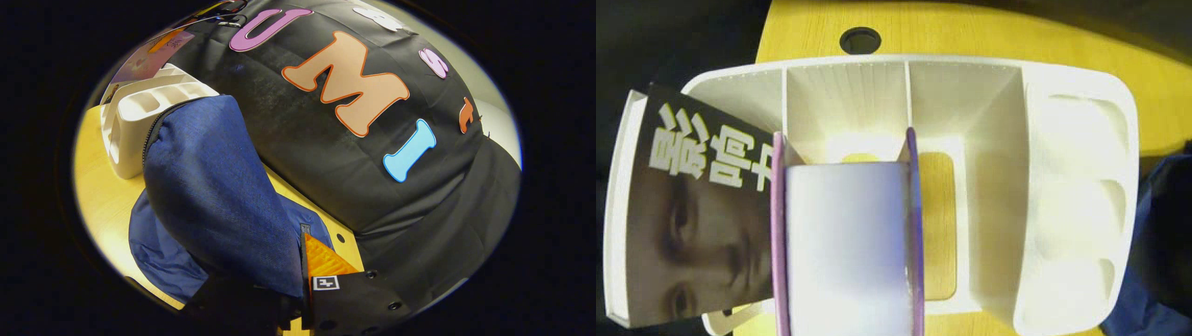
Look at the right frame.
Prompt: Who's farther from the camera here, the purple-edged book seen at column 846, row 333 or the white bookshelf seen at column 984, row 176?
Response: the white bookshelf

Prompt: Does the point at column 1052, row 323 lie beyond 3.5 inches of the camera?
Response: yes

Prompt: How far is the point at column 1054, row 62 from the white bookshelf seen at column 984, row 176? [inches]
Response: 10.3 inches

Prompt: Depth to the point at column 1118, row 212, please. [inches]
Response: 8.9 inches

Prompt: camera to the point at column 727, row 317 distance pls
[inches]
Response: 9.2 inches

